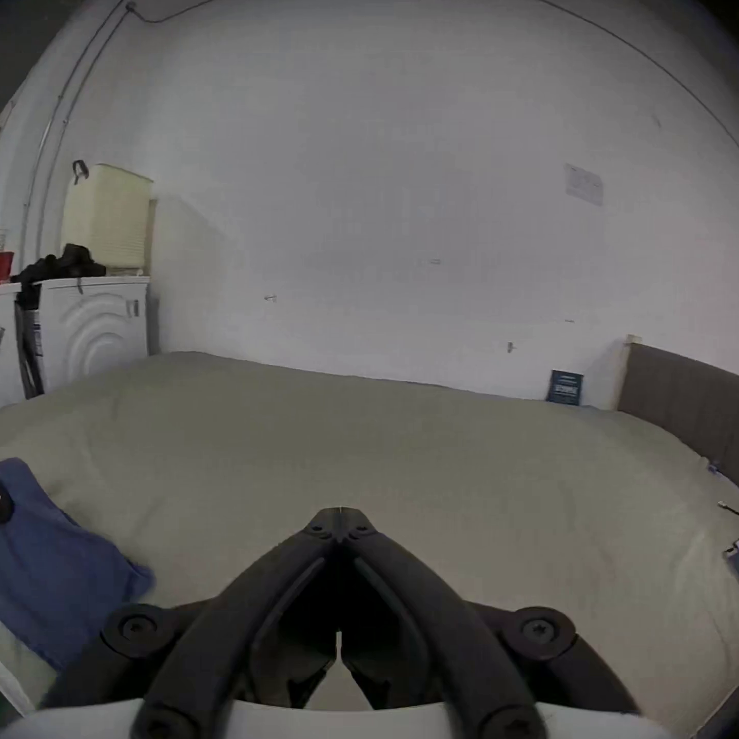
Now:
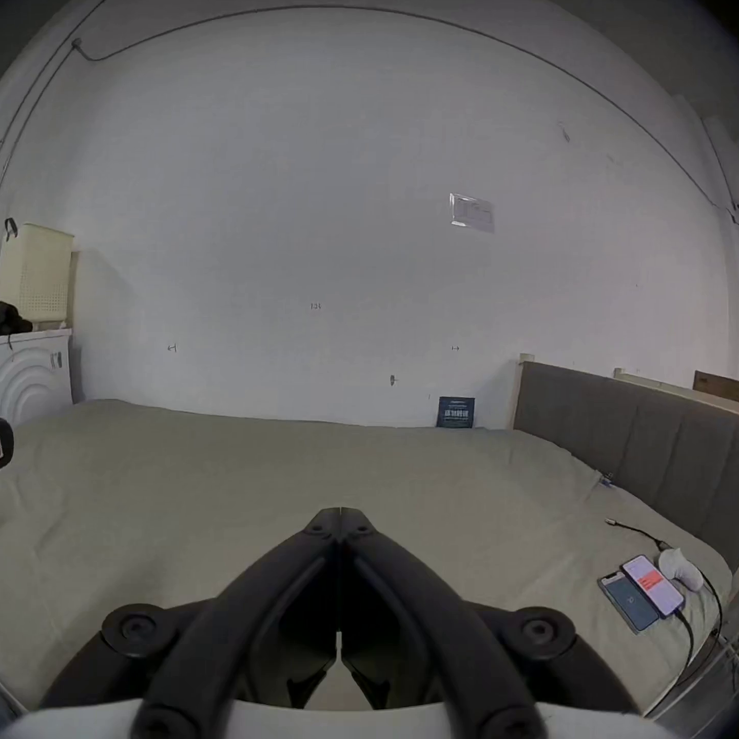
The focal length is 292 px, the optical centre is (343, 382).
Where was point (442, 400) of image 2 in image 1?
[554, 374]
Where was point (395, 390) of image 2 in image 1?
[509, 359]
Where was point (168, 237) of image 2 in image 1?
[266, 181]
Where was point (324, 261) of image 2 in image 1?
[445, 216]
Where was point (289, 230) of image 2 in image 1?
[407, 180]
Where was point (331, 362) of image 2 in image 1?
[450, 323]
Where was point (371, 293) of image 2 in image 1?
[493, 254]
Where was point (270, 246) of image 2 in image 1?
[387, 194]
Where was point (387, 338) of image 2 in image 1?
[507, 303]
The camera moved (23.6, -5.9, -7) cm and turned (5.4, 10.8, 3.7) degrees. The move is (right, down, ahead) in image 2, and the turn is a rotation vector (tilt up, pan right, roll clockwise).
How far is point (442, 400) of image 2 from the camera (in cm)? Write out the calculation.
Match in image 1: (554, 374)
Lens distortion: too large to triangulate
Depth ≈ 123.6 cm
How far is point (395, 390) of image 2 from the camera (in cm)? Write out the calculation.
Match in image 1: (509, 359)
Lens distortion: too large to triangulate
Depth ≈ 122.1 cm
